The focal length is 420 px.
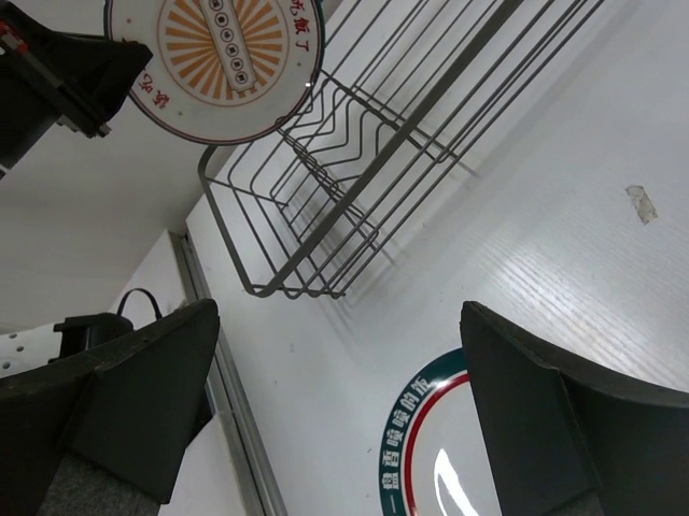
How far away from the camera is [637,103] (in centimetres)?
30.3

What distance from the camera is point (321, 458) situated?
37.6cm

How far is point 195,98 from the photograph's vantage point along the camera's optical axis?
1.274ft

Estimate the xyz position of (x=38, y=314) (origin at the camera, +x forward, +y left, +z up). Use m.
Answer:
(0.739, 0.559, -0.106)

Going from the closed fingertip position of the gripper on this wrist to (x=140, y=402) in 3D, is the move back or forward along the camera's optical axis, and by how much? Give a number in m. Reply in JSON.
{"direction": "back", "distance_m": 0.054}

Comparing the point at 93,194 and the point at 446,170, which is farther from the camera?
the point at 93,194

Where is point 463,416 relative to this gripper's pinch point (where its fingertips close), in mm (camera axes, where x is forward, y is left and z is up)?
(156, -85, -98)

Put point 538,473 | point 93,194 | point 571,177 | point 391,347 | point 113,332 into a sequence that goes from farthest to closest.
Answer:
1. point 93,194
2. point 113,332
3. point 391,347
4. point 571,177
5. point 538,473

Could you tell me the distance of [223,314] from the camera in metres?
0.555

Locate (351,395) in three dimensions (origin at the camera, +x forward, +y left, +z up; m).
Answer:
(0.380, 0.002, -0.126)

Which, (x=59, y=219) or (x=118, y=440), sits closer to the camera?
(x=118, y=440)

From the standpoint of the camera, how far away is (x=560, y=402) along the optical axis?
0.251ft

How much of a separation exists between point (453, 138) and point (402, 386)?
0.220 meters

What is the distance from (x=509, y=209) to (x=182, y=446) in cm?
29.8

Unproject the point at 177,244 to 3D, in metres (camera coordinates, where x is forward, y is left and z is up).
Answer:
(0.715, 0.301, 0.018)

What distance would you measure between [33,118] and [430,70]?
36.5 cm

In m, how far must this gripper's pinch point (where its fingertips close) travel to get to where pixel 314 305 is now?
0.304

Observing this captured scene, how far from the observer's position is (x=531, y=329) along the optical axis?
298mm

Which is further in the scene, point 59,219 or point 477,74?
point 59,219

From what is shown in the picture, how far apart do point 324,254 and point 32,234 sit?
510 millimetres

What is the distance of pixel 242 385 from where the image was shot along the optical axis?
1.579ft

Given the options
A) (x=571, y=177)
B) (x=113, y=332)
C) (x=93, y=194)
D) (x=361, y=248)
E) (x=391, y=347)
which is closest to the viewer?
(x=571, y=177)

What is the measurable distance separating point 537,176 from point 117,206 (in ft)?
2.107

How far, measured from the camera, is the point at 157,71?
362 millimetres

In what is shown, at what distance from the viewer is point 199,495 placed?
0.456 metres

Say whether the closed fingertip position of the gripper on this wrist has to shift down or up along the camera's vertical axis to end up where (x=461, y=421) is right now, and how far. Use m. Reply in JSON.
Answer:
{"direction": "down", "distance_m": 0.102}

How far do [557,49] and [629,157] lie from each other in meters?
0.129
